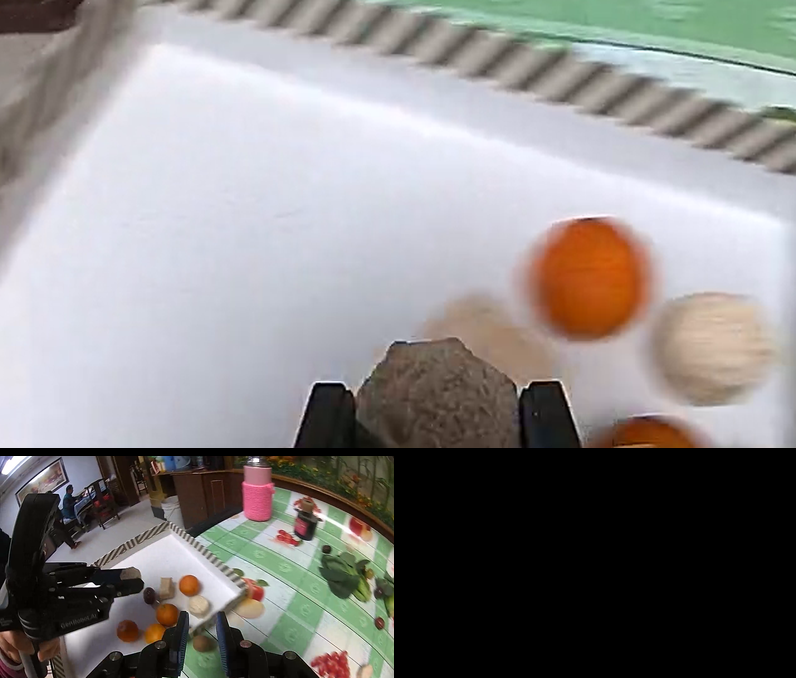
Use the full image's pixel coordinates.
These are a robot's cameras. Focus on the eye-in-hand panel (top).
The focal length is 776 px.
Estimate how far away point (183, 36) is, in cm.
23.7
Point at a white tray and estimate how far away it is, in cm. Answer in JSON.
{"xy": [219, 185], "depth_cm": 21.7}
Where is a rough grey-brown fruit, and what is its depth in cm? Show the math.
Location: (436, 431)
Opposite edges: (356, 436), (520, 429)
Size in the image = √((520 - 356)² + (436 - 429)²) = 164 px
True size ≈ 2.4 cm
Distance = focal length · true size / size in the image = 776 · 2.4 / 164 = 11.4 cm
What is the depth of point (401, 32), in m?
0.219
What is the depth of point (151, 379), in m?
0.181
